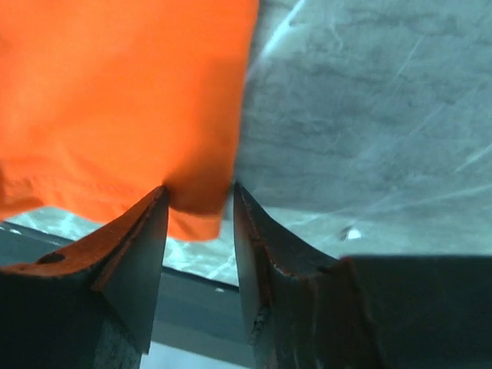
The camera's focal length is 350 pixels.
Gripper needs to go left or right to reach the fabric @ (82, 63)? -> Left
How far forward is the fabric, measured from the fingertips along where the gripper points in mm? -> Around 16 mm
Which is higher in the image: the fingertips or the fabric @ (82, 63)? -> The fabric @ (82, 63)
